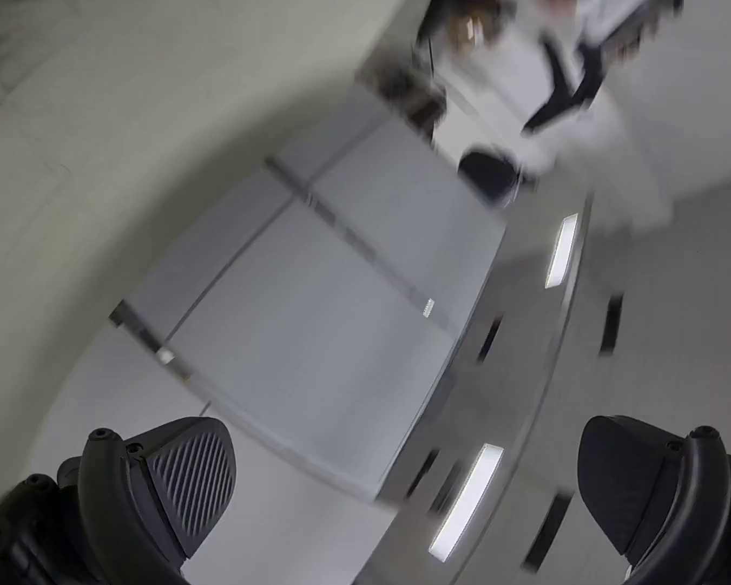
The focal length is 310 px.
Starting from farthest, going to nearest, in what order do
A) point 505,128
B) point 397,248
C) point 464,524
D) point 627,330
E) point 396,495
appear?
1. point 396,495
2. point 505,128
3. point 627,330
4. point 464,524
5. point 397,248

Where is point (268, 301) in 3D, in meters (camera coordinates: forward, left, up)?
(1.368, 0.442, -0.042)

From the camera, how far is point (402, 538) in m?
4.93

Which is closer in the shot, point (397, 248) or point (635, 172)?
point (397, 248)

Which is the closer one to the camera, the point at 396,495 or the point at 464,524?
the point at 464,524

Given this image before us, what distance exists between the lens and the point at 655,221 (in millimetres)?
4496

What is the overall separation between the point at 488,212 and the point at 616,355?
3.85 m

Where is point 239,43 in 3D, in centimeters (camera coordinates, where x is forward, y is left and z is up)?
(39.7, 23.9, 42.6)

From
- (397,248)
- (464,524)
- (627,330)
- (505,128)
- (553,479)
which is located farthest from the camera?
(505,128)

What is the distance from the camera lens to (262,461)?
47.04 inches

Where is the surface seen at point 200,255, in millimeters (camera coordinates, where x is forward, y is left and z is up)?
(1262, 744, 155)

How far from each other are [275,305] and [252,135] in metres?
0.80

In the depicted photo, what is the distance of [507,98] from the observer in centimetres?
413.9

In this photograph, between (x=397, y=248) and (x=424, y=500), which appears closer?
(x=397, y=248)

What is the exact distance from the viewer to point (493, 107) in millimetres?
4395

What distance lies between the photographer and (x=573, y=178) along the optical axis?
16.091ft

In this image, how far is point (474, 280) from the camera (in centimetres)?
193.7

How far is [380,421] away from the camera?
1.49 meters

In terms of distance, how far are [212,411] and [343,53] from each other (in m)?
1.38

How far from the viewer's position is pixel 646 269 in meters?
4.10

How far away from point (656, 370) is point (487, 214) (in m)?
3.88

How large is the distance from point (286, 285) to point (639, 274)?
6099mm

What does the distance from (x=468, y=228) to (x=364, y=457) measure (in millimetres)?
1581
